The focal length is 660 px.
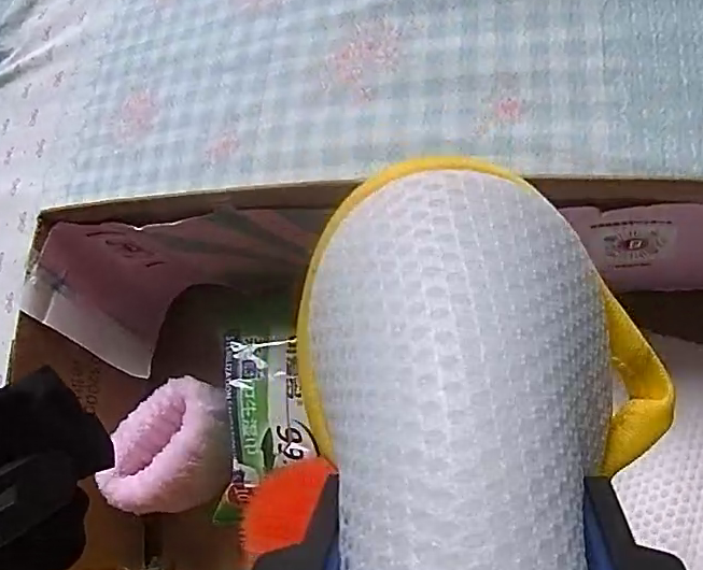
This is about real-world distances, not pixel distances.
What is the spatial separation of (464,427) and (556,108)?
0.806 ft

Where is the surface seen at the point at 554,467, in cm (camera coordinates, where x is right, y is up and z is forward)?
(2.8, -2.6, 8.8)

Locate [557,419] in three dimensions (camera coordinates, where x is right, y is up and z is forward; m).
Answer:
(0.030, -0.020, 0.092)

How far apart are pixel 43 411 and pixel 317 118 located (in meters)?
0.23

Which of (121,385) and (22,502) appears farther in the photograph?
(121,385)

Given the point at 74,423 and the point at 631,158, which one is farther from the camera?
the point at 631,158

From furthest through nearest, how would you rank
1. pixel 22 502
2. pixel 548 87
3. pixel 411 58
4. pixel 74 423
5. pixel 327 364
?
pixel 411 58 → pixel 548 87 → pixel 74 423 → pixel 22 502 → pixel 327 364

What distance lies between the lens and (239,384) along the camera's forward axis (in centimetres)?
27.8

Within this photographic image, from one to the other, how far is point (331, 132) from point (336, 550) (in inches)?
11.14

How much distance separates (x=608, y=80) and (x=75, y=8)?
1.499 ft

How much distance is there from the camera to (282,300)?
0.987 ft

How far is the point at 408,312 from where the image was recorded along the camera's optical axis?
0.10 meters

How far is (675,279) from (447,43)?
178 mm

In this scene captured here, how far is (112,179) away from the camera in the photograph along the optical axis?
1.383 ft

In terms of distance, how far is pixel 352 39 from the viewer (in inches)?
14.16

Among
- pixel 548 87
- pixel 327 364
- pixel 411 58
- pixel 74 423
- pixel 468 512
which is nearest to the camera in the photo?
pixel 468 512

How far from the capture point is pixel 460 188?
4.32 inches

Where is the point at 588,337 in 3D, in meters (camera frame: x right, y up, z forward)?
(0.039, -0.009, 0.105)

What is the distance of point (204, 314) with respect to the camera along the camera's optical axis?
1.121 feet

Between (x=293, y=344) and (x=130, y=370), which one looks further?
(x=130, y=370)

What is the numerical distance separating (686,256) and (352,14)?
245mm

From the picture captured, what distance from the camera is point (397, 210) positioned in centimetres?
10.9

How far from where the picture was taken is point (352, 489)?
3.72 inches
